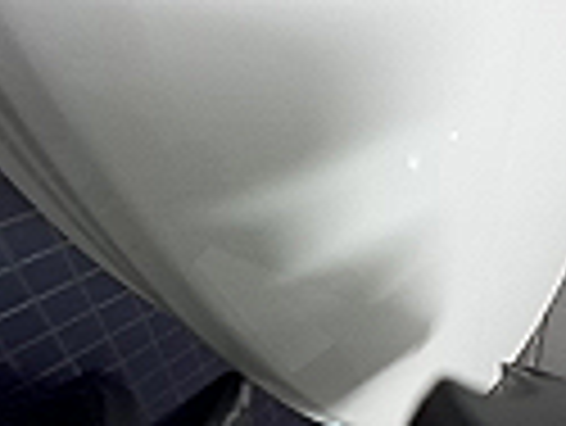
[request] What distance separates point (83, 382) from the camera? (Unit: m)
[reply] Depth: 0.548 m.
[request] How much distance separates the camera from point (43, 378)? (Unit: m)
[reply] 0.533 m.
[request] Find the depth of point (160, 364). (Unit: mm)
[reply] Maybe 639 mm.
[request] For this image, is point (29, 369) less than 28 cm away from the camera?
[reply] No.
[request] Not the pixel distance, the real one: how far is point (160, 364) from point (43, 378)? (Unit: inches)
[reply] That's roughly 6.3 in.
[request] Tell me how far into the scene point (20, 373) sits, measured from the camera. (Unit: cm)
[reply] Depth: 51.4 cm.
